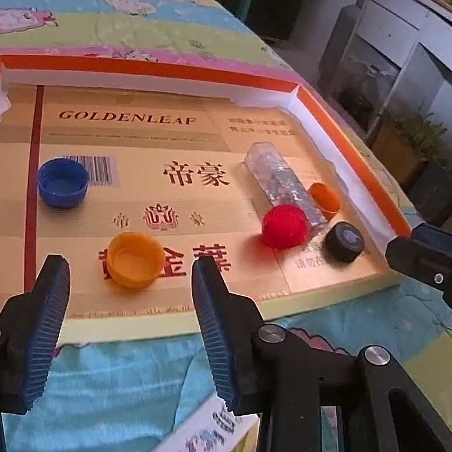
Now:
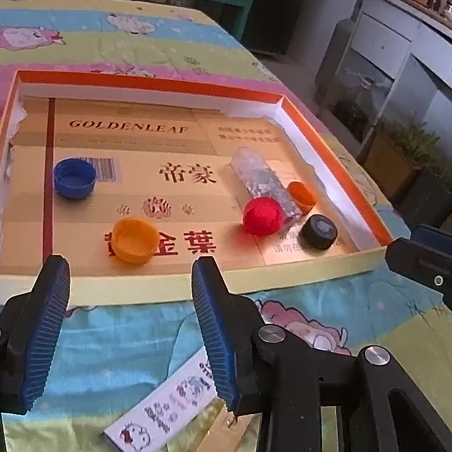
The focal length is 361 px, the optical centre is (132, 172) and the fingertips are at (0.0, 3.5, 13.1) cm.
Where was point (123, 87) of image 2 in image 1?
[121, 73]
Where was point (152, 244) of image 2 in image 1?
[156, 263]
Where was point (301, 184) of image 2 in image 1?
[323, 186]
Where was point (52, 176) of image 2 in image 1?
[37, 179]
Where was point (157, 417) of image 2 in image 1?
out of view
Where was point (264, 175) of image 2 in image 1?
[284, 175]
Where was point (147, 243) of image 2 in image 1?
[150, 261]
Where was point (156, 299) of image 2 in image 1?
[161, 332]
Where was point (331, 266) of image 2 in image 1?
[357, 282]
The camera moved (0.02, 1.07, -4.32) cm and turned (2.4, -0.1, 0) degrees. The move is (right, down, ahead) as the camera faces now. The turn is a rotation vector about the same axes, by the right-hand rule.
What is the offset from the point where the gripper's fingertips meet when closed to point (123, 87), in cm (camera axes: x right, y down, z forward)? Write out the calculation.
Match in image 1: (121, 73)
Lens distortion: small
Corrected for the turn = (121, 73) rotated by (-2.4, 0.1, 0) degrees = (122, 89)
Shift in y = 89 - 87 = 2 px, too small to triangulate
Depth by eye ≈ 35.8 cm
Right of the camera = (x - centre x) * depth / focal length = (123 - 132) * 35.8 / 361 = -0.9 cm
Down from the camera = (y - centre y) * depth / focal length = (87 - 172) * 35.8 / 361 = -8.4 cm
Offset = (right, down, depth) - fingertips = (-0.9, -8.4, 35.8) - (0.0, 3.5, 13.1) = (-0.9, -11.9, 22.7) cm
If I closed now, would that point be between the fingertips? no
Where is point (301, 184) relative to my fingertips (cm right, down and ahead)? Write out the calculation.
Match in image 1: (323, 186)
Lens distortion: too large to triangulate
Depth by eye ≈ 29.6 cm
Right of the camera ≈ 15.0 cm
Down from the camera ≈ 1.1 cm
Offset = (right, down, depth) - fingertips = (15.0, 1.1, 29.6) - (0.0, 3.5, 13.1) = (15.0, -2.4, 16.5) cm
If I closed now, would that point be between the fingertips? no
